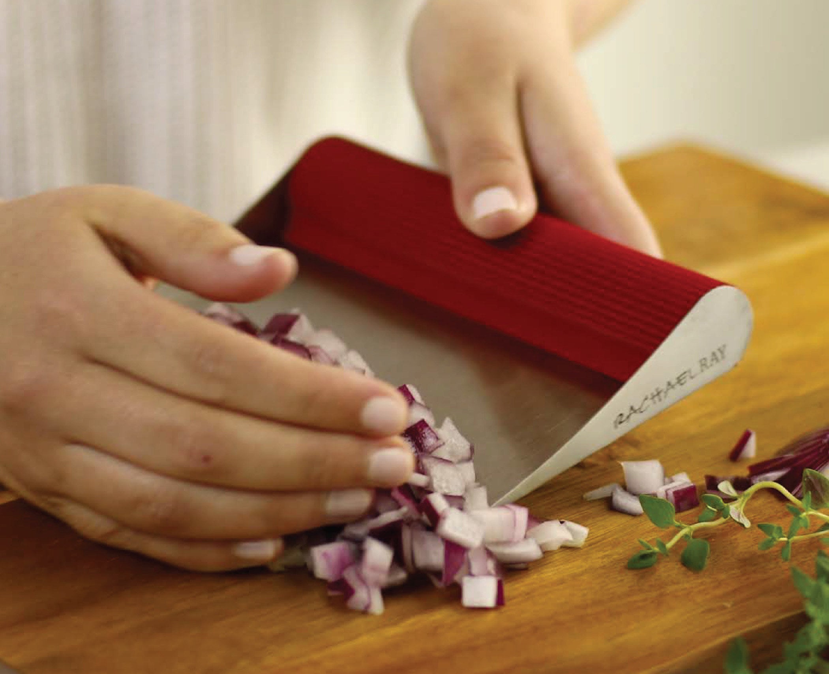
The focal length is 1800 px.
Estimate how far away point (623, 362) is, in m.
0.576
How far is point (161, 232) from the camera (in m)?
0.504
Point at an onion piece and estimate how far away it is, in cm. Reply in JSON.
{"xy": [516, 551], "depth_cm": 51.0}
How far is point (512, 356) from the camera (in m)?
0.593
